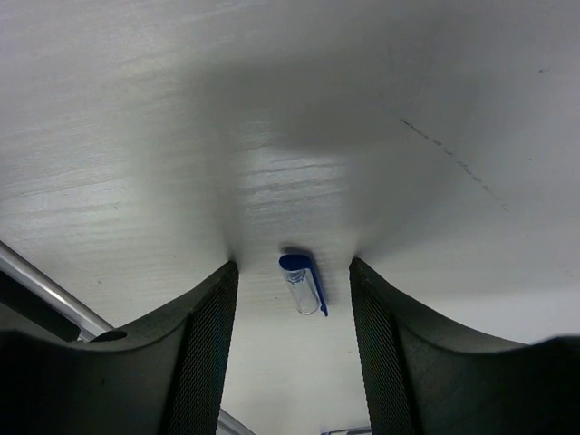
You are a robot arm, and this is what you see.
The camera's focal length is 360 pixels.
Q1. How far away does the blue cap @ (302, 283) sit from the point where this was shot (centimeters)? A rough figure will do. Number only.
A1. 15

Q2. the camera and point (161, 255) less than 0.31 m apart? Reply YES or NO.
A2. YES

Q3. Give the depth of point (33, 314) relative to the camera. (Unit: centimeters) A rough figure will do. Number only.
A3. 16

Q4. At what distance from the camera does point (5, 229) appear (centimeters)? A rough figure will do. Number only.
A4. 13

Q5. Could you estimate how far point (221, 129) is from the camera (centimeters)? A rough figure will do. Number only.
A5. 10

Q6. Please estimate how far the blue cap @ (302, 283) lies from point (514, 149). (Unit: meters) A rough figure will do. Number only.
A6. 0.09

